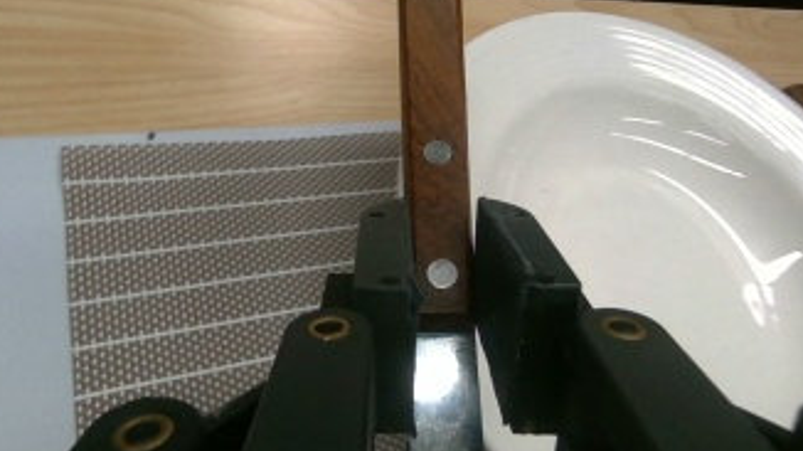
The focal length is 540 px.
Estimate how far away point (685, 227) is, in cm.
21.9
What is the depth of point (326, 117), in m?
0.227
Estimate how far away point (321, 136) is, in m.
0.196
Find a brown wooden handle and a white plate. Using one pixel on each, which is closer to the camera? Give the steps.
Brown wooden handle: at (432, 13), depth: about 11.5 cm
White plate: at (725, 227), depth: about 22.3 cm
Compare the depths: 11.5 < 22.3
Closer to the camera: brown wooden handle
